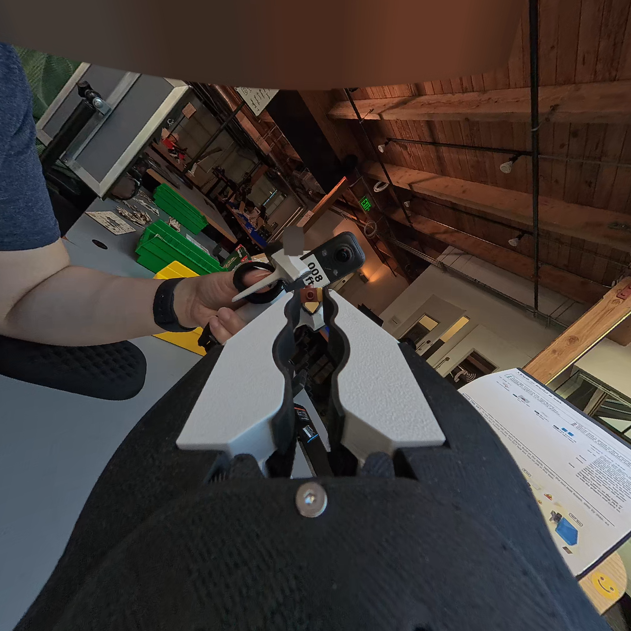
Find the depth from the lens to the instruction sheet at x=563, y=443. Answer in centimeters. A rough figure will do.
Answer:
47
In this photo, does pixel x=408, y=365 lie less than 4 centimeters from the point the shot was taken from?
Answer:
Nope.
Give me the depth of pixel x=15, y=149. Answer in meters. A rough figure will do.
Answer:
0.24
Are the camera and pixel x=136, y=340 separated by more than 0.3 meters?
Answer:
Yep.
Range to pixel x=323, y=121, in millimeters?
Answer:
4775
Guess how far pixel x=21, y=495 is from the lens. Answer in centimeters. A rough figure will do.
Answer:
24
